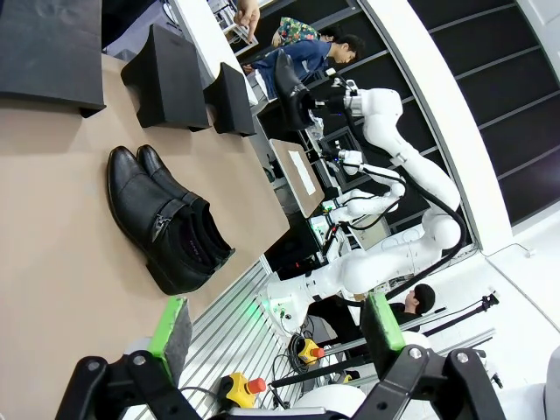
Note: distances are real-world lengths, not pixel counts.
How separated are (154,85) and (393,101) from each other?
0.693m

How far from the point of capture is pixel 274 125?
427.4cm

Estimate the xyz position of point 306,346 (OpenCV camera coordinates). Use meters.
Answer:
(0.103, 0.501, 1.133)

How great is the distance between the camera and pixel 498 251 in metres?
3.891

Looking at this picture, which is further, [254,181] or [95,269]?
[254,181]

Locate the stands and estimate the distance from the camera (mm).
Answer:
[167,79], 628 mm

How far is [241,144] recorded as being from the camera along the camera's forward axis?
1.176 metres

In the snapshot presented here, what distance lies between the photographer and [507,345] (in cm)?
226.9

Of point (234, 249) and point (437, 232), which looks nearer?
point (234, 249)

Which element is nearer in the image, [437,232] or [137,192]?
[137,192]

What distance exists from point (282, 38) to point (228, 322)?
2.831 meters

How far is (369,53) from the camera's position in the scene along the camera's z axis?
13.556ft

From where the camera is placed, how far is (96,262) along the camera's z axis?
15.52 inches

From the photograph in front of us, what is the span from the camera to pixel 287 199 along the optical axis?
7.280 ft

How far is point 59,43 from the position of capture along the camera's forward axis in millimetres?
338

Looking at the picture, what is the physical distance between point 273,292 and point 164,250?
2.347ft

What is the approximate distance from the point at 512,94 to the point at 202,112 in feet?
15.408

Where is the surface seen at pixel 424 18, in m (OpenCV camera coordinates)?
(2.050, -2.770, 3.549)
